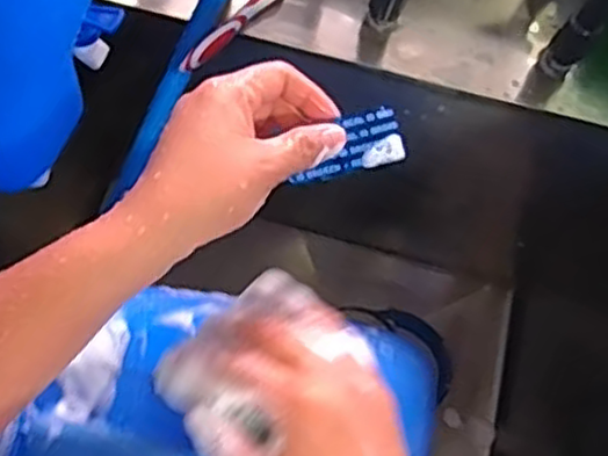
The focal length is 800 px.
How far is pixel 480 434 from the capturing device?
92.4cm

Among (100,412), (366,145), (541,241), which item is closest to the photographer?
(366,145)

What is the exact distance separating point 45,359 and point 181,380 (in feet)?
0.25

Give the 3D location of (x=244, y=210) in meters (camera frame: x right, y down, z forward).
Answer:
(-0.029, -0.008, 0.380)

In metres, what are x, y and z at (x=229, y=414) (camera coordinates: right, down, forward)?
(-0.037, 0.091, 0.390)

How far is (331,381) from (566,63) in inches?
16.55

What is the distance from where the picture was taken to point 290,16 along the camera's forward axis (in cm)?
75.8

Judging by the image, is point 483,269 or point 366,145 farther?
point 483,269

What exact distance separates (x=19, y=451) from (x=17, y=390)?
119 mm

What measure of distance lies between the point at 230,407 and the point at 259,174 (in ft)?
0.38

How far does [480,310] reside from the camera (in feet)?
3.22

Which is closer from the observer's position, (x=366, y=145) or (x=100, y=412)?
(x=366, y=145)

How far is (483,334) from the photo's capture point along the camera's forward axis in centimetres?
97.4

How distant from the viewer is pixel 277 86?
1.337ft

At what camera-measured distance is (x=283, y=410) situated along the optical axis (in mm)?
371

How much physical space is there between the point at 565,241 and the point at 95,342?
0.61 meters

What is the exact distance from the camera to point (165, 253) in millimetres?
372

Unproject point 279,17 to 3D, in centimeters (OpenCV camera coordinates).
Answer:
(-2.5, -19.7, 75.3)

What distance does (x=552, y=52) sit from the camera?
68.6 centimetres

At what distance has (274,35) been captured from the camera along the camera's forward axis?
0.77m

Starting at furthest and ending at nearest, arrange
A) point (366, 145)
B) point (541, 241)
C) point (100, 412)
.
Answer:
point (541, 241), point (100, 412), point (366, 145)

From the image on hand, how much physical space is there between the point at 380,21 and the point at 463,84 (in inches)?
3.45
